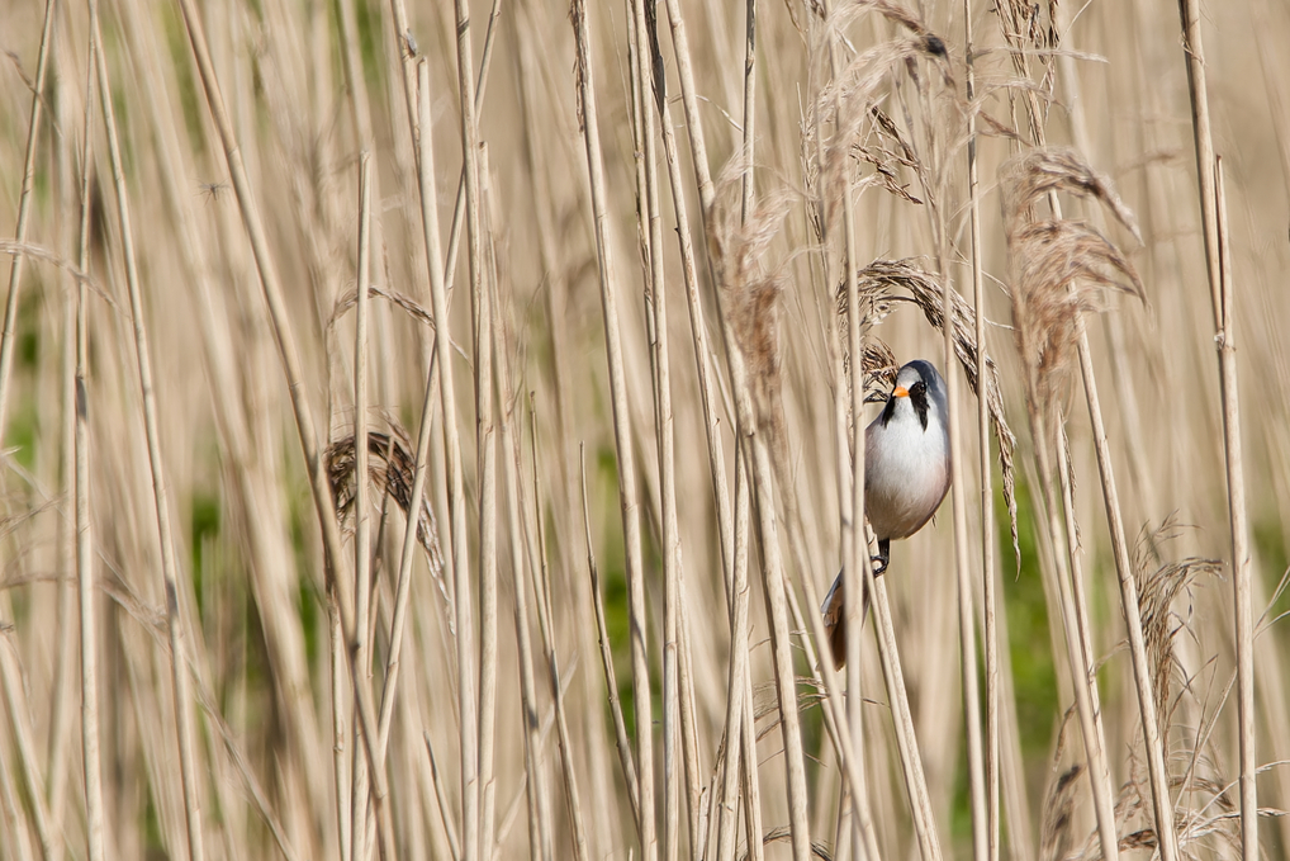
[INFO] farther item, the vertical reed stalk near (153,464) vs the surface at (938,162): the vertical reed stalk near (153,464)
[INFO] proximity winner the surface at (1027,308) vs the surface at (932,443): the surface at (1027,308)
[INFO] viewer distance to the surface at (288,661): 904 mm
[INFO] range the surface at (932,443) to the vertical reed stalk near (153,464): 420 mm
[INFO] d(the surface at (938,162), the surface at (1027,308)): 68 mm
